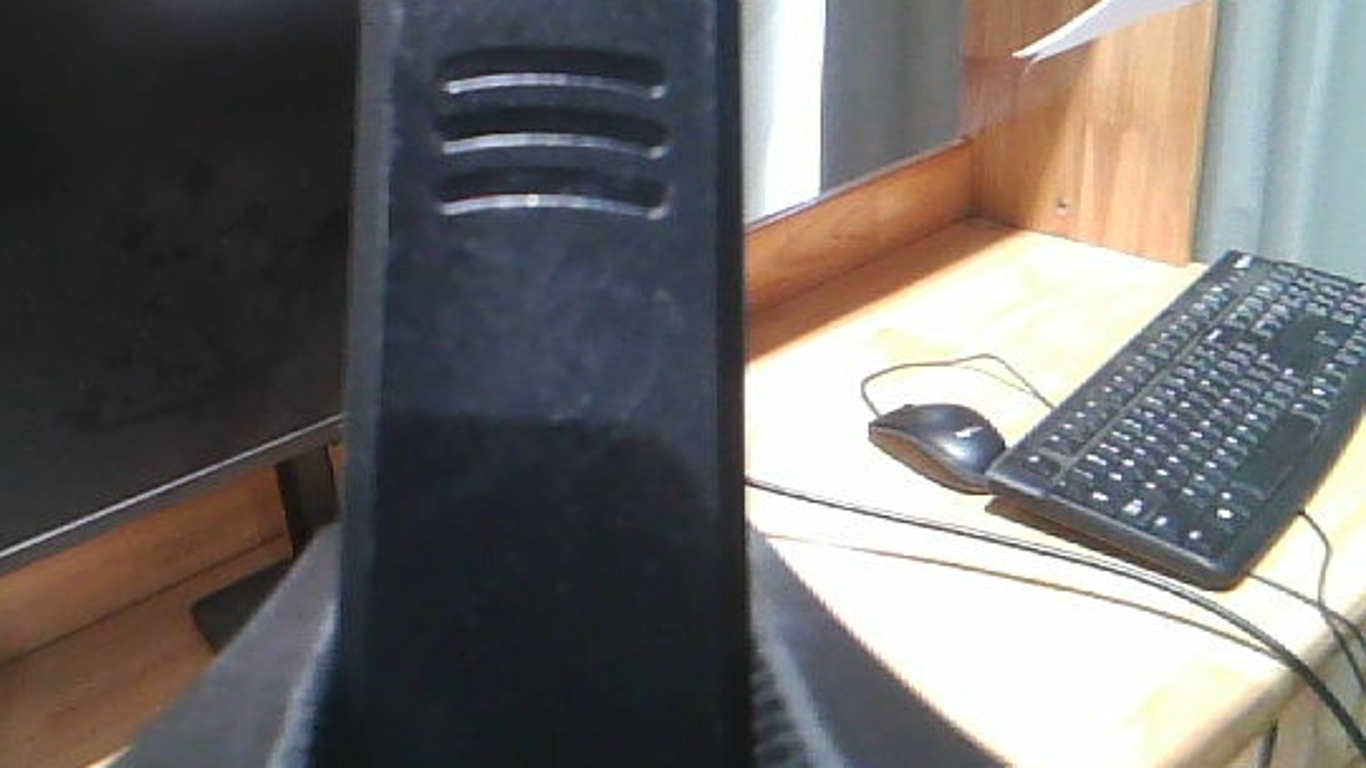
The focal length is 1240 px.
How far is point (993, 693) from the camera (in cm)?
66.2
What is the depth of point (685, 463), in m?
0.089
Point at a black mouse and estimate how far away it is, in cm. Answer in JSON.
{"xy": [938, 435], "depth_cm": 85.5}
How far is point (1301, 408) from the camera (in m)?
0.854
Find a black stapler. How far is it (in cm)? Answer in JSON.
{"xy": [541, 400], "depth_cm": 8.9}
